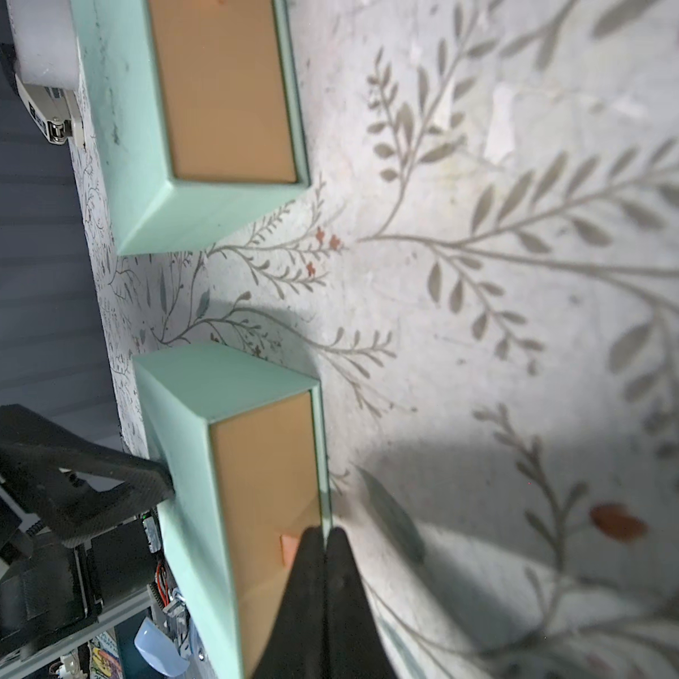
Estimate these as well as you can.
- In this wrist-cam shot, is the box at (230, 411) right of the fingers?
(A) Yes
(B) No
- (B)
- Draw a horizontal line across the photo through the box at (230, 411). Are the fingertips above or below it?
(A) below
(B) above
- (A)
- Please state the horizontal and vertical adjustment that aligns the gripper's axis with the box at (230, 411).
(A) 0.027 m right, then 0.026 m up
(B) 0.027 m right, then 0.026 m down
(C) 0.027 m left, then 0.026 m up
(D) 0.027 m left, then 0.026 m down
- (C)
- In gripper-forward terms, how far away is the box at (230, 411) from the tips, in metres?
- 0.018 m.
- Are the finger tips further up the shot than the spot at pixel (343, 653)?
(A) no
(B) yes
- (B)
